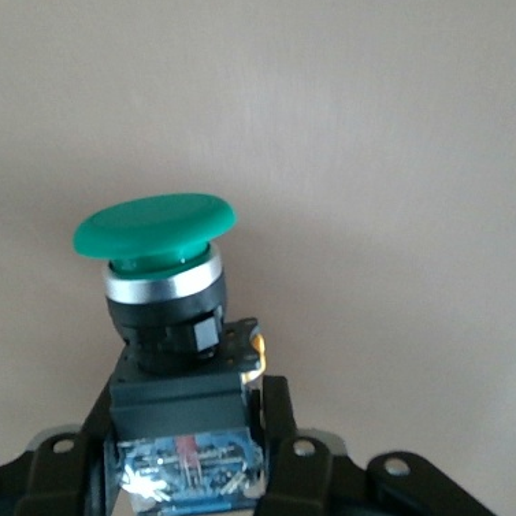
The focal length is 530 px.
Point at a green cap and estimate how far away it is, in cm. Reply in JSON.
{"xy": [153, 227], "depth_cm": 12.7}
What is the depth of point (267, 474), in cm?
12.6
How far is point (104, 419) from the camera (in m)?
0.131
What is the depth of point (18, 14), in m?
0.242
